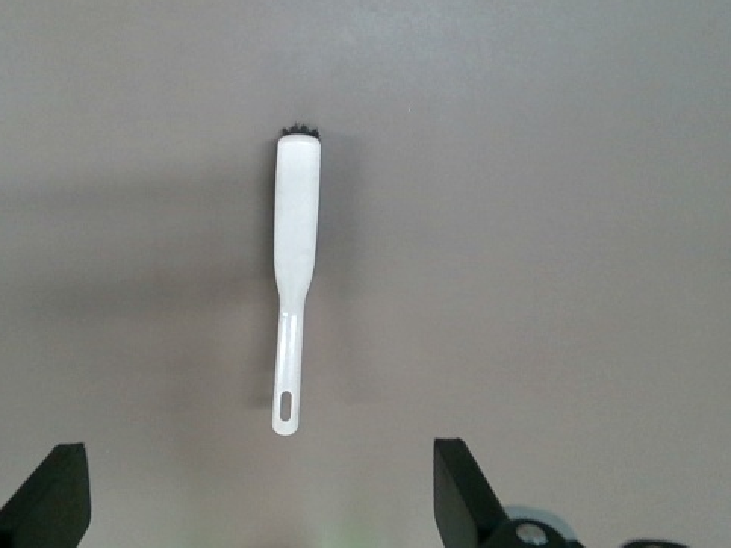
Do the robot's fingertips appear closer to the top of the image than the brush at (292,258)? No.
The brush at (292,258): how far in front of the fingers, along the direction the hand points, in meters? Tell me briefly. The approach depth from the fingertips to the brush at (292,258) is about 0.382 m.
